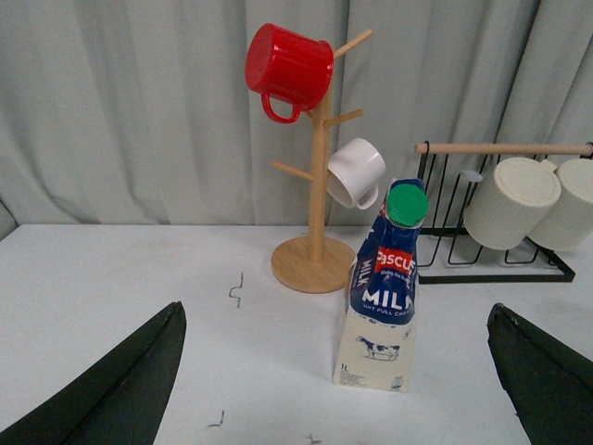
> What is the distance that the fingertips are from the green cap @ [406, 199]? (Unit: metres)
0.187 metres.
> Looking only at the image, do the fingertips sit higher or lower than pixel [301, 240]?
Lower.
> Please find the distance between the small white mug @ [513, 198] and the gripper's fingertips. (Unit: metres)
0.395 metres.
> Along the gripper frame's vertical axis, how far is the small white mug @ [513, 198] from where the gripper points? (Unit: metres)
Down: 0.109 metres.
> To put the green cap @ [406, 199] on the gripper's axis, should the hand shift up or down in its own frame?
Down.
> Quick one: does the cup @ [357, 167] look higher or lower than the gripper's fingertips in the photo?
Higher.
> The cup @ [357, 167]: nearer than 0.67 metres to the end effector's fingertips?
Yes.
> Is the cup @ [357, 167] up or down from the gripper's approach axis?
Down.
